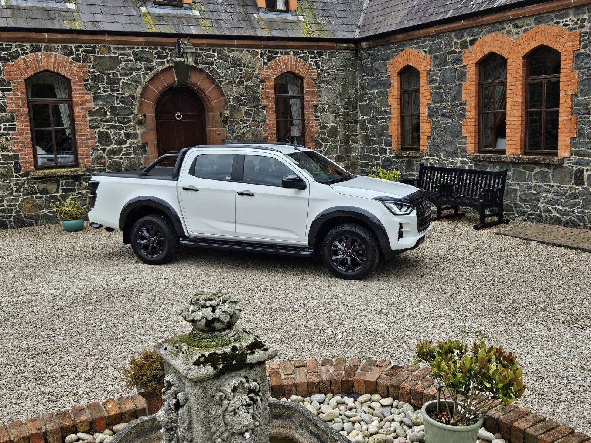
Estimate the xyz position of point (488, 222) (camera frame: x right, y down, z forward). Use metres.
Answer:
(3.70, 0.02, 11.02)

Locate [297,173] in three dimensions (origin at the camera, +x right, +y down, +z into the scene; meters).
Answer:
(0.03, -0.66, 7.98)

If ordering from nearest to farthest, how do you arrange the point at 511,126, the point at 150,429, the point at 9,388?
the point at 150,429 < the point at 9,388 < the point at 511,126

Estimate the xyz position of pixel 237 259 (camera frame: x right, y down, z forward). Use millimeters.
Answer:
(-916, 596, 9055)

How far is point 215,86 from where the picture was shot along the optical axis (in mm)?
13305

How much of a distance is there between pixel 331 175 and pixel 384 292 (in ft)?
6.80

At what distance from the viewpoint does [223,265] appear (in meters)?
8.68

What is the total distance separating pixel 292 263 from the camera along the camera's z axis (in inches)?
343

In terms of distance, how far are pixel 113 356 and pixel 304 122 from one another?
1008 centimetres

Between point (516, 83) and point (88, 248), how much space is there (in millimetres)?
8456

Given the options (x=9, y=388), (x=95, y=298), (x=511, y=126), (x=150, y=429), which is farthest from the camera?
(x=511, y=126)

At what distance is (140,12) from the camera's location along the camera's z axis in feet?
42.0

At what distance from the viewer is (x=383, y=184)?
27.1 feet

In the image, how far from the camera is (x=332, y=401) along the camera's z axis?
4434 mm

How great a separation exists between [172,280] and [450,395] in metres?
4.80

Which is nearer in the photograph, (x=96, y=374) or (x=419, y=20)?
(x=96, y=374)

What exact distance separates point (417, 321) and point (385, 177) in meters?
7.43

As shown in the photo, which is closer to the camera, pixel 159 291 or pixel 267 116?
pixel 159 291

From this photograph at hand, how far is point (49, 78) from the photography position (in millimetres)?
12125

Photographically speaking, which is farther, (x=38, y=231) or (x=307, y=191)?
(x=38, y=231)

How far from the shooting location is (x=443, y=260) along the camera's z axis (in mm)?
8633

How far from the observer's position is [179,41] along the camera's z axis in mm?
12523

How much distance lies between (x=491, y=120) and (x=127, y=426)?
10219mm
